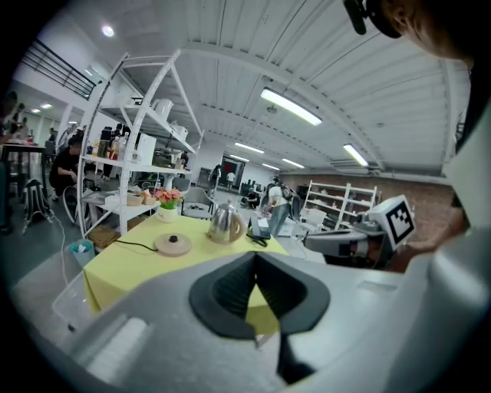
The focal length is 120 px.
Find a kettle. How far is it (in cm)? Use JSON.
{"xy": [227, 223], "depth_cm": 55.8}
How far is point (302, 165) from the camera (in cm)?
516.6
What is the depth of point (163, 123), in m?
0.804
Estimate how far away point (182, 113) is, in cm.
136.6
